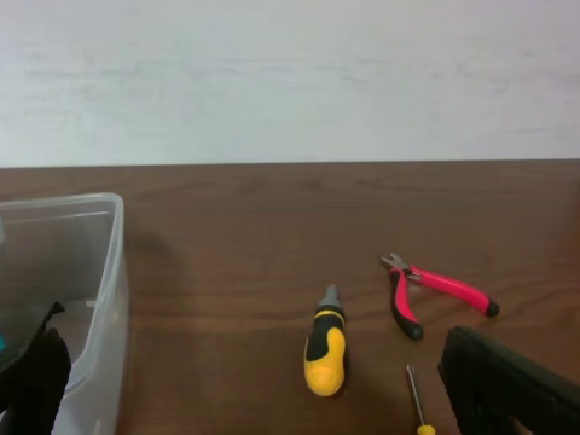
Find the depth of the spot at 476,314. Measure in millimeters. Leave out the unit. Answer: 350
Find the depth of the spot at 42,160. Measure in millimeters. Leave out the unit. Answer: 567
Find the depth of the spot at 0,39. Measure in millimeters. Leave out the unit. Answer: 473
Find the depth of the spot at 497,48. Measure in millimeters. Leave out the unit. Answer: 559
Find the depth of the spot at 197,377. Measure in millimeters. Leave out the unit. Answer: 280
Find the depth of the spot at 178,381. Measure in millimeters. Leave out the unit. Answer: 276
